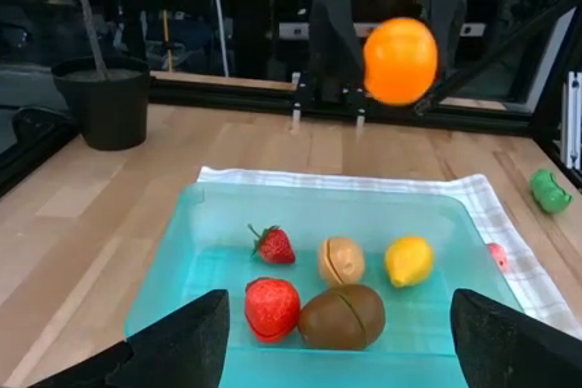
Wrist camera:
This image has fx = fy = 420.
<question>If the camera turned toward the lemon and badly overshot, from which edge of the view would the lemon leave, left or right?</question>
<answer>left</answer>
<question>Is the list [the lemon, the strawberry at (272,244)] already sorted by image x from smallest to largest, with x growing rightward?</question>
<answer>no</answer>
